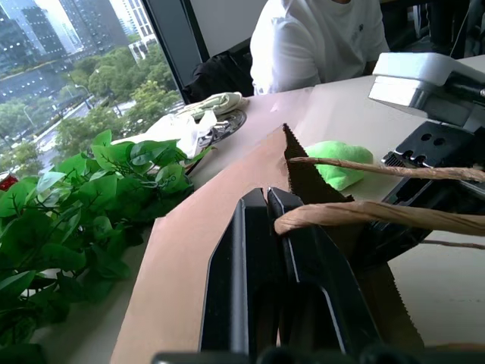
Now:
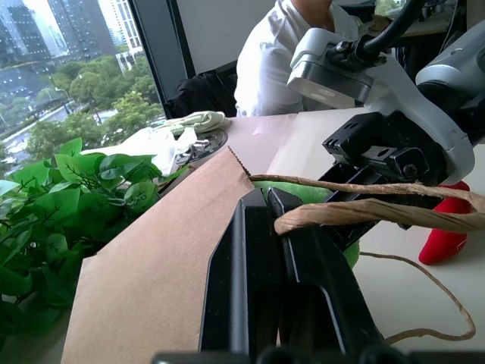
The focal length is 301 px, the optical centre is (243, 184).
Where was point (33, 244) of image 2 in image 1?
[80, 228]
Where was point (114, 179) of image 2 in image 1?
[144, 164]
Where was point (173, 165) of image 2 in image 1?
[196, 148]
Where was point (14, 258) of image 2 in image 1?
[68, 239]
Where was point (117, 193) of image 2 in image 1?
[148, 177]
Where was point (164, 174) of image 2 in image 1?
[189, 157]
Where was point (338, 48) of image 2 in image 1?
moved
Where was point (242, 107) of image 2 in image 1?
[259, 84]
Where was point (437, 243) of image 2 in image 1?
hidden
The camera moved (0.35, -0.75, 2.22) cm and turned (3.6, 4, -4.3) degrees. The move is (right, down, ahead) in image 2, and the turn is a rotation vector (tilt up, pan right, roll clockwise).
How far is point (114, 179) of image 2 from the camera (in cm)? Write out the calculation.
In image 1: (144, 164)
Lens distortion: small
Corrected for the turn = (144, 164) rotated by (-3.6, -4, 4.3) degrees = (122, 174)
Disparity in x = 122 - 114 = 8 px, too small to triangulate
Estimated depth ≈ 41.2 cm
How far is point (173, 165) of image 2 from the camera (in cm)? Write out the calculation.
In image 1: (196, 148)
Lens distortion: small
Corrected for the turn = (196, 148) rotated by (-3.6, -4, 4.3) degrees = (177, 162)
Disparity in x = 177 - 173 = 4 px, too small to triangulate
Estimated depth ≈ 57.4 cm
